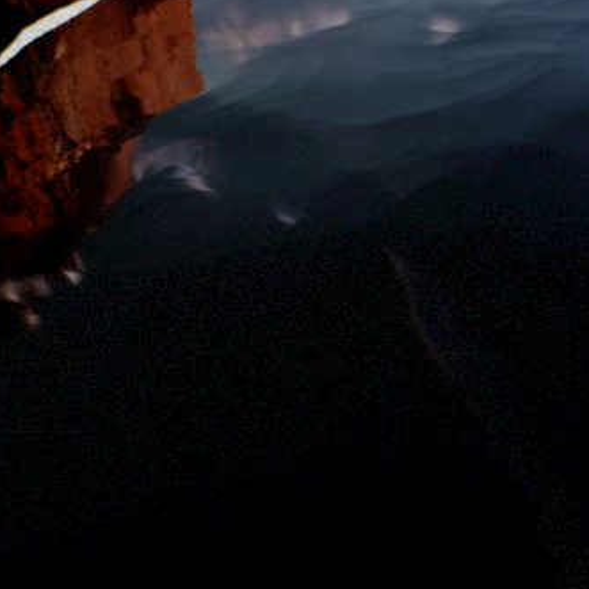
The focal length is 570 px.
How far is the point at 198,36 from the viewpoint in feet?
71.7

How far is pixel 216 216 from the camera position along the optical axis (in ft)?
41.8

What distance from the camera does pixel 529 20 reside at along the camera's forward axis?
18658 millimetres

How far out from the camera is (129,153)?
15377 millimetres

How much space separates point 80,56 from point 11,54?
11.1ft

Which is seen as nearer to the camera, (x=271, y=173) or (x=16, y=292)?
(x=16, y=292)

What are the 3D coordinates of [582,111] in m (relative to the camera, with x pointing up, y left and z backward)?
(4.73, -7.36, -13.81)

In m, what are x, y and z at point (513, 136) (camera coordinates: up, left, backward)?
(3.93, -5.36, -13.39)

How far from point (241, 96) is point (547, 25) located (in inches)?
420

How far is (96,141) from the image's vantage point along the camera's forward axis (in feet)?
53.1

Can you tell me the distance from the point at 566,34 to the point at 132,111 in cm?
1412

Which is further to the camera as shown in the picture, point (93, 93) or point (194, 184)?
point (93, 93)

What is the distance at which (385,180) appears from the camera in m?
12.8

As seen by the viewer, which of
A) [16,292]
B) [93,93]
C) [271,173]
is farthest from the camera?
[93,93]

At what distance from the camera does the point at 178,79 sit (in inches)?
744

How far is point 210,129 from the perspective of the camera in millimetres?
15839

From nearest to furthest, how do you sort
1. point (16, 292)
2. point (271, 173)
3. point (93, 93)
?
point (16, 292) < point (271, 173) < point (93, 93)

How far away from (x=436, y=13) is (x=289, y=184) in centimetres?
1202

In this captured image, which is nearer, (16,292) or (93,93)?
(16,292)

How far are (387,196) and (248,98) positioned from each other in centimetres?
696

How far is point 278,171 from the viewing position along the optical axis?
1373cm

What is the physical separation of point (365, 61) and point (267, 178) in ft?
23.6

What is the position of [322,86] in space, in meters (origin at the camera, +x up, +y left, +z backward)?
(6.47, -0.87, -16.94)
